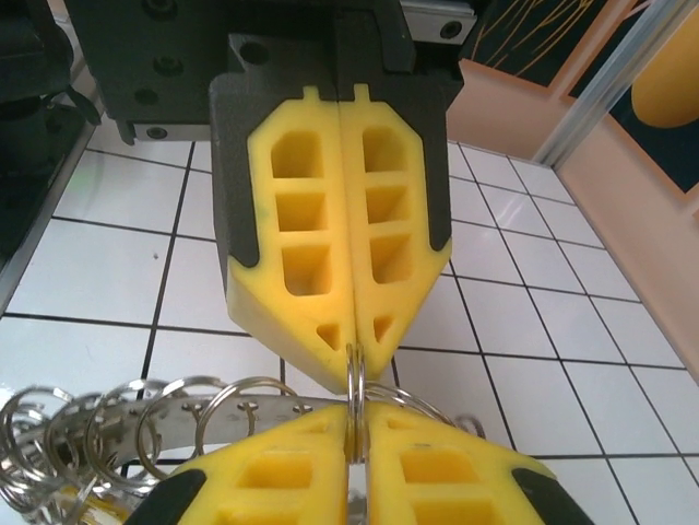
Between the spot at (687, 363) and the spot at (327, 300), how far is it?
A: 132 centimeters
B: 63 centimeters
B
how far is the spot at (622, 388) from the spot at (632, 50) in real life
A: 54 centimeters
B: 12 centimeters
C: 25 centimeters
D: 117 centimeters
A
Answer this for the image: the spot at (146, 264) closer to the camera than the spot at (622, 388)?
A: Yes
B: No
A
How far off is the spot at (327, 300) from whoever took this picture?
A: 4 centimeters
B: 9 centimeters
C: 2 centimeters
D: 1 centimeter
B
